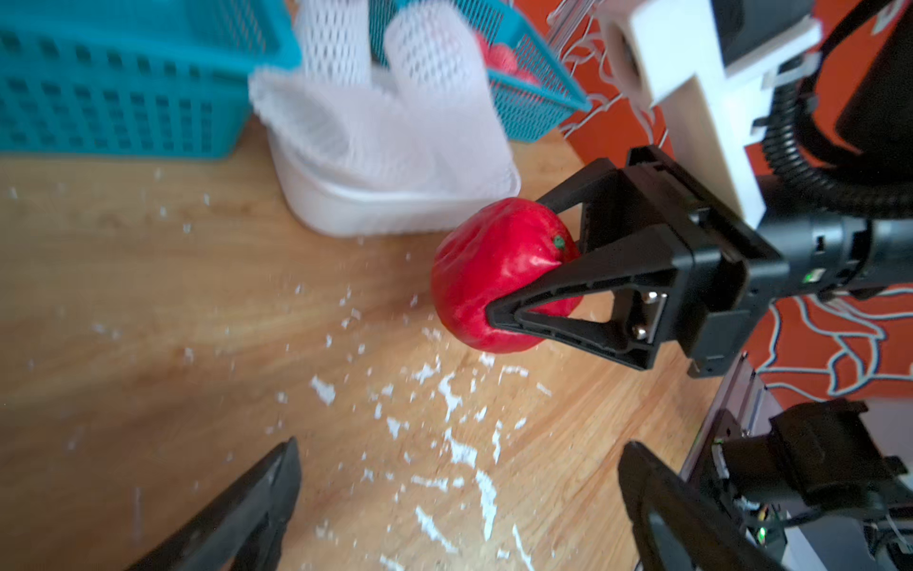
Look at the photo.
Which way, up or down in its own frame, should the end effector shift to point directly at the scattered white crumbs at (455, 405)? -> down
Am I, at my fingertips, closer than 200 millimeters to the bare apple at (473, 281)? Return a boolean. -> true
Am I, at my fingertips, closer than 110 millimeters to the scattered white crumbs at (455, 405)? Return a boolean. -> false
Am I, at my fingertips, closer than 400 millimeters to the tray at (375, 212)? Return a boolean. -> true
